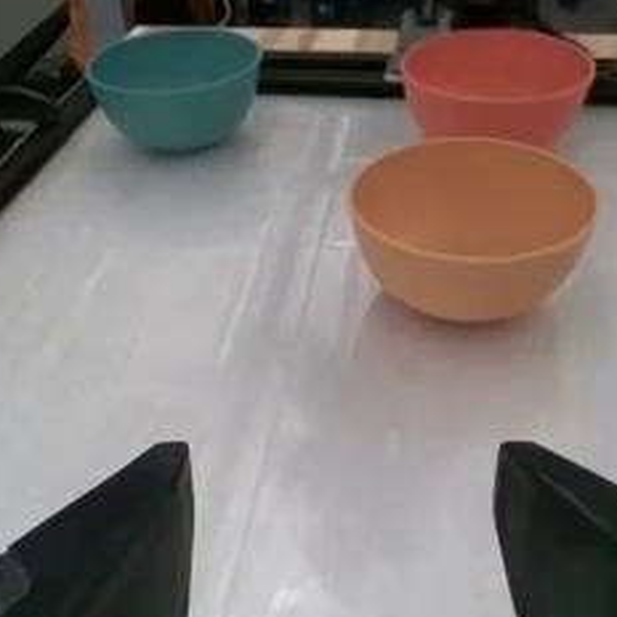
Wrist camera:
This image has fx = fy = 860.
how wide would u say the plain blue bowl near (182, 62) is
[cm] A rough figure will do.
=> 13 centimetres
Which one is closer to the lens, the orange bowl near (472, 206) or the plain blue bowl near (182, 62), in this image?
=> the orange bowl
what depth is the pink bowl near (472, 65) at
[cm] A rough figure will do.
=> 72 centimetres
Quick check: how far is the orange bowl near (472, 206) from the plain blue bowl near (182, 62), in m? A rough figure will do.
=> 0.34 metres
